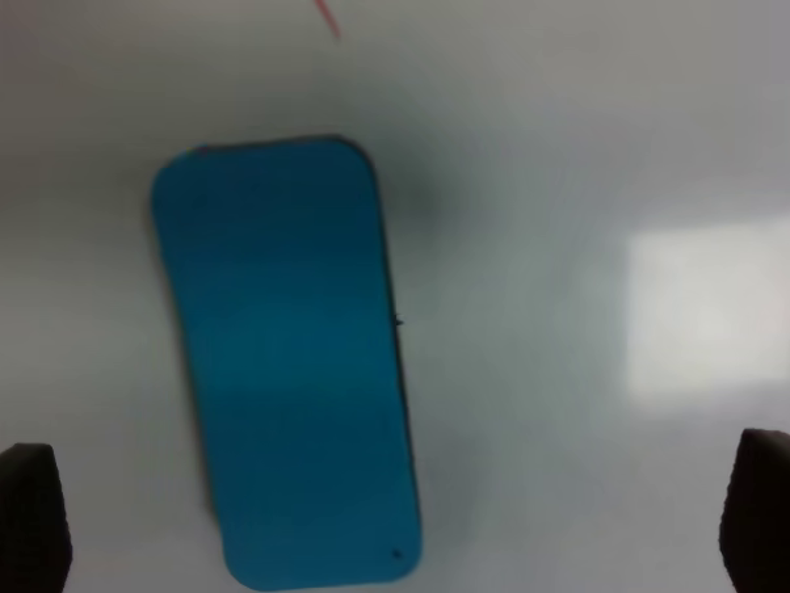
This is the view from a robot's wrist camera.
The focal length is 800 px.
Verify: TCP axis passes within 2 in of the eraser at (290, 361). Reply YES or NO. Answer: YES.
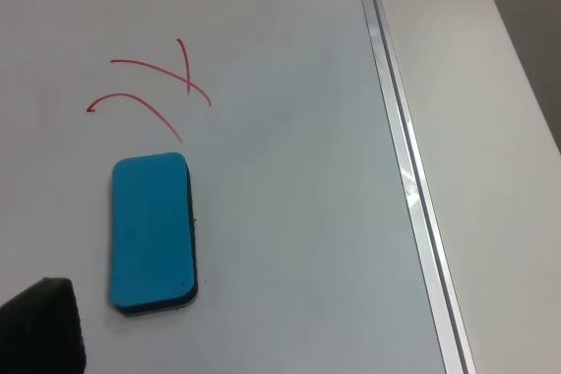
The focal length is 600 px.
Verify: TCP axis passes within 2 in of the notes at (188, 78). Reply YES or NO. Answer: NO.
